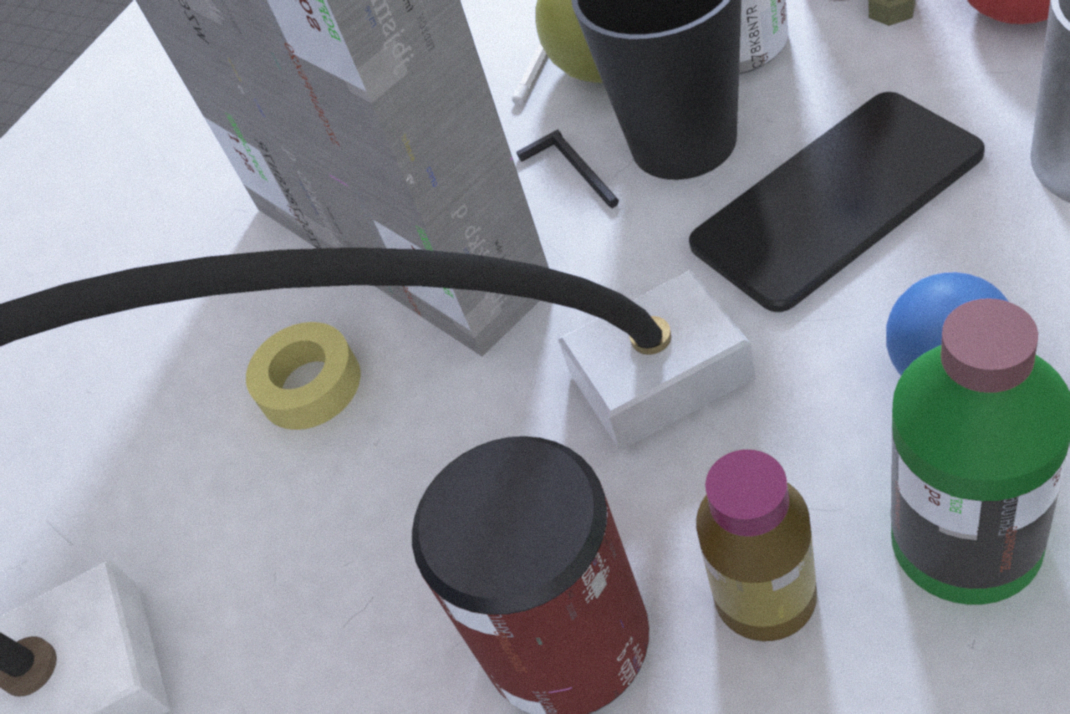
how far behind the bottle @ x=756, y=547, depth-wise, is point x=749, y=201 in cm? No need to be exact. 20
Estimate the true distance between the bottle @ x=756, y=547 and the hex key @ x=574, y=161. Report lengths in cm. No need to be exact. 32
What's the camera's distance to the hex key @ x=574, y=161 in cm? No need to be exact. 69
